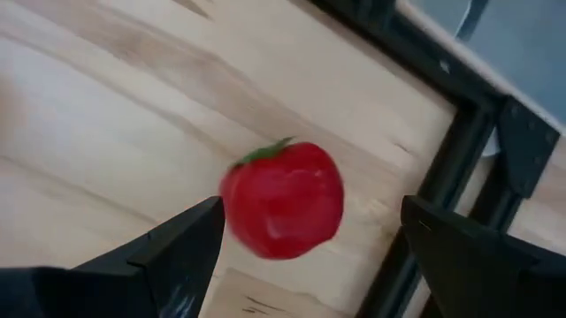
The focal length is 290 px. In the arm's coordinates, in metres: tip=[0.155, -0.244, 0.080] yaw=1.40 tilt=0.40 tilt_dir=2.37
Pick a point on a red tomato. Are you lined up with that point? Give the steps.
Red tomato: pixel (281, 189)
Going straight down, the gripper lands at: (293, 199)
Gap right in the picture ≈ -0.005 m
Gap up in the picture ≈ 0.005 m
Picture right, in the arm's axes = (cos(yaw), sin(yaw)) = (cos(1.40), sin(1.40)) = (0.170, 0.985)
Picture up, in the arm's axes = (-sin(yaw), cos(yaw)) = (-0.985, 0.170)
Move = gap right × picture right + gap up × picture up = -0.005 × (0.170, 0.985) + 0.005 × (-0.985, 0.170) = (-0.006, -0.004) m
Target = tip + move = (0.155, -0.244) + (-0.006, -0.004) = (0.149, -0.248) m
Distance to move = √((-0.006)² + (-0.004)²) = 0.007 m
Lined up (within 0.02 m)? 0.007 < 0.02, so yes
